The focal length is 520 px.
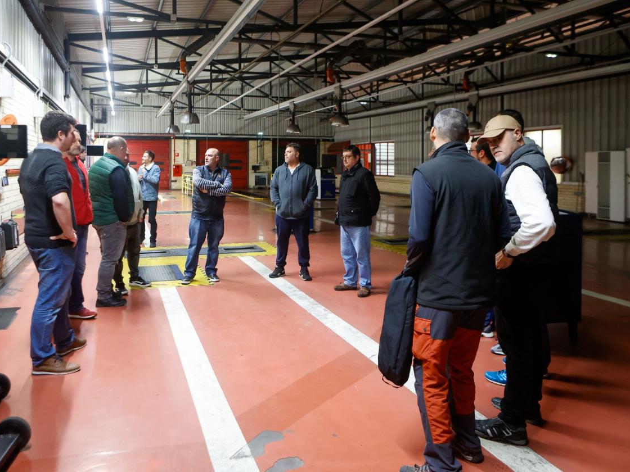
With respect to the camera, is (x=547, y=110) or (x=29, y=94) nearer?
(x=29, y=94)

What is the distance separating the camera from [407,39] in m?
13.1

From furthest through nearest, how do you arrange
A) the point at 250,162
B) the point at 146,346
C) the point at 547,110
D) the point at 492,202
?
the point at 250,162 > the point at 547,110 > the point at 146,346 > the point at 492,202

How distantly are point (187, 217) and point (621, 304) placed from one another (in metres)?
11.2

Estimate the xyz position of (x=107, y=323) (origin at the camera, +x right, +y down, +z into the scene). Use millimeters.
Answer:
(-1996, 846, 4976)

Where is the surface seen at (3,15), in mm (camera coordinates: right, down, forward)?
(-3918, -2774, 6525)

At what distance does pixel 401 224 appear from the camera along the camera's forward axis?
13.3 m

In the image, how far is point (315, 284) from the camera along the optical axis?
6598 mm

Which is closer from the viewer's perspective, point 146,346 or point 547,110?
point 146,346

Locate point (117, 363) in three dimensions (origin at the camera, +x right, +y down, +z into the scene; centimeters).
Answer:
(-151, 98, 398)

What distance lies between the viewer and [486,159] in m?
4.43

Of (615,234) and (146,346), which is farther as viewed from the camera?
(615,234)

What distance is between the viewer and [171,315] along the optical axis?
5.24m

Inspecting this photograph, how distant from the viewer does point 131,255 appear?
20.8ft

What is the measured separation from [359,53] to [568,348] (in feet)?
35.5

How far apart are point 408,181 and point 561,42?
41.8ft

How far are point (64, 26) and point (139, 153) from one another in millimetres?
16822

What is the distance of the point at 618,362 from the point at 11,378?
4.55 metres

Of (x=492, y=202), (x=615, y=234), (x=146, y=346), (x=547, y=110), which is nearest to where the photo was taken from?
(x=492, y=202)

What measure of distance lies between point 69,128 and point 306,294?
327 cm

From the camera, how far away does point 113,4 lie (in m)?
11.3

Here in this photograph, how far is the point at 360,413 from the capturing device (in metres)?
3.14

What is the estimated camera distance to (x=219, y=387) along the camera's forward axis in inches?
139
